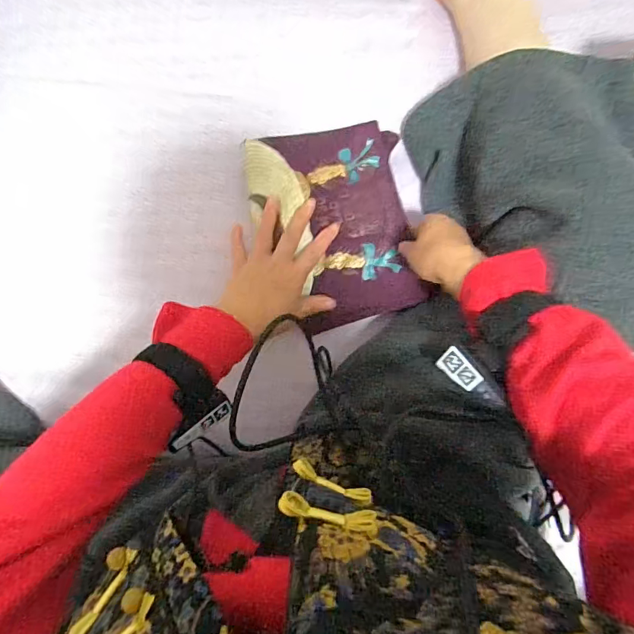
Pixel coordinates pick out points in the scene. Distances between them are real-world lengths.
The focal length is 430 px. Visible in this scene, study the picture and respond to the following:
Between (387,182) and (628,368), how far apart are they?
304 mm

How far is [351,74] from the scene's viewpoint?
54.8 centimetres

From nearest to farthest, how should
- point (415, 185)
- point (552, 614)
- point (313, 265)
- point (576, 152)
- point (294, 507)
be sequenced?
point (552, 614)
point (294, 507)
point (576, 152)
point (313, 265)
point (415, 185)

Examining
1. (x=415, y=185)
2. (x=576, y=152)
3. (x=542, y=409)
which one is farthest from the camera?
(x=415, y=185)

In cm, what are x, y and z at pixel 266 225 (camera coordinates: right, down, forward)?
(-5.4, -9.9, 47.2)

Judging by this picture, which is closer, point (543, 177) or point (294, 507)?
point (294, 507)

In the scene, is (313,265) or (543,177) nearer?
(543,177)

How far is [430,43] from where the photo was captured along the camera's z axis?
1.770 ft

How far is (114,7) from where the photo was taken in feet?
1.739

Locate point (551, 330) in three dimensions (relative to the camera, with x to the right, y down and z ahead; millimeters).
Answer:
(165, 10, 306)

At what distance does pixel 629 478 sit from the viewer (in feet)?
0.809

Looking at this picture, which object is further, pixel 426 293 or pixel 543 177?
pixel 426 293

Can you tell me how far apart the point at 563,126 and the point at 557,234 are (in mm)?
108

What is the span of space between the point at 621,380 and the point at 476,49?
42.7cm

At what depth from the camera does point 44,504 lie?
0.898 feet

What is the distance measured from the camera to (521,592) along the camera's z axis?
0.521 feet

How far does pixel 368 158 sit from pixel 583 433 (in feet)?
1.138

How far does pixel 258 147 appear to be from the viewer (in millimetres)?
472

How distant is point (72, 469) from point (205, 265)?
272 millimetres

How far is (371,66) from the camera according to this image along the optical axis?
21.61 inches

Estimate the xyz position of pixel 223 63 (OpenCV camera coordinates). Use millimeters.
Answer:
(-115, -312, 534)

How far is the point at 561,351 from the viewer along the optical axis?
0.296 meters

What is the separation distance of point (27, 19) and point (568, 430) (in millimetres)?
728
